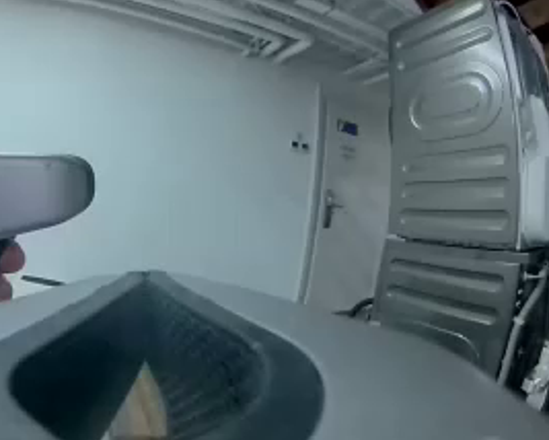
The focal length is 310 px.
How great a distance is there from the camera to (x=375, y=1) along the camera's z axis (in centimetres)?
212.6

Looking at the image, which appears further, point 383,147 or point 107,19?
point 383,147

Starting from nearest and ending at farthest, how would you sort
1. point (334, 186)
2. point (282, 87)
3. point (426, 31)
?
point (426, 31)
point (282, 87)
point (334, 186)

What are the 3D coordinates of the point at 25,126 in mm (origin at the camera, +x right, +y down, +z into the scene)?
(-1567, -524, 1505)

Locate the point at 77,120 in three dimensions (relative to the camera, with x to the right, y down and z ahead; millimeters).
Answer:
(-1277, -612, 1695)

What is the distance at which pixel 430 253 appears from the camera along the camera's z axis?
1.09 meters

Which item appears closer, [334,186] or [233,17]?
[233,17]

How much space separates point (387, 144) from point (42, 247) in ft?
10.73

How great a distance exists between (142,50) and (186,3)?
19.78 inches

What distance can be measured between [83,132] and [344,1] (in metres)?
2.23

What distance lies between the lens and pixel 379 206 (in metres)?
3.30

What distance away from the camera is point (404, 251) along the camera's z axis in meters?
1.18

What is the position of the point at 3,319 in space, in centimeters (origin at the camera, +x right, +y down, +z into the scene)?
(-6.2, 3.0, 6.0)

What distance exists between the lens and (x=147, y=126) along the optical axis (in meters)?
1.98

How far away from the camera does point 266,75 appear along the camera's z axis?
2501 millimetres

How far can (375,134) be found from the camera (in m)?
3.24

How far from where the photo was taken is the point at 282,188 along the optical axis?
8.762ft

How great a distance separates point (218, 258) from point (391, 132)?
1586 millimetres

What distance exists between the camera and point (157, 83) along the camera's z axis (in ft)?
6.50

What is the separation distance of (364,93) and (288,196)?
1.42 metres

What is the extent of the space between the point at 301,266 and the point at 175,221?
1.18 metres

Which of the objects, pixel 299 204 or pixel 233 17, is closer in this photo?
pixel 233 17

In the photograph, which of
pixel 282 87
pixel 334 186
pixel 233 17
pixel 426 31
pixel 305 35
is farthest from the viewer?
pixel 334 186
